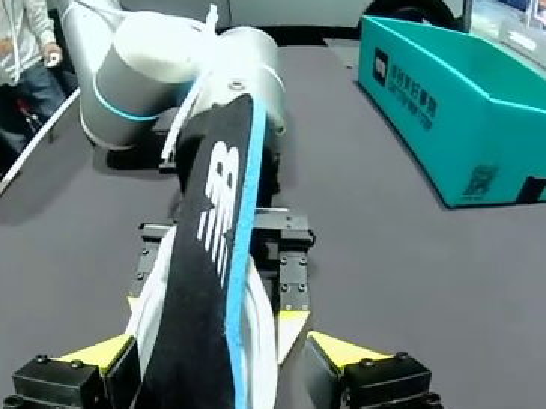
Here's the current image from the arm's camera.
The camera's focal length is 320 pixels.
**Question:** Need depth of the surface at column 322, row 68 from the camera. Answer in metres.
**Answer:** approx. 0.659m

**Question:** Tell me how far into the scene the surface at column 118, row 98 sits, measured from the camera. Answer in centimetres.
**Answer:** approx. 30.4cm

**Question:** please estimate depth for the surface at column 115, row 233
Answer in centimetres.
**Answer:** approx. 30.7cm

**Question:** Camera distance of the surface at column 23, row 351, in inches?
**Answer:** approx. 7.8in

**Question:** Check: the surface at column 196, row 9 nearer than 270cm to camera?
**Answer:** yep

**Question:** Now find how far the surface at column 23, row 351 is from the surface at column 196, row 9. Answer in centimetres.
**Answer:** approx. 247.6cm

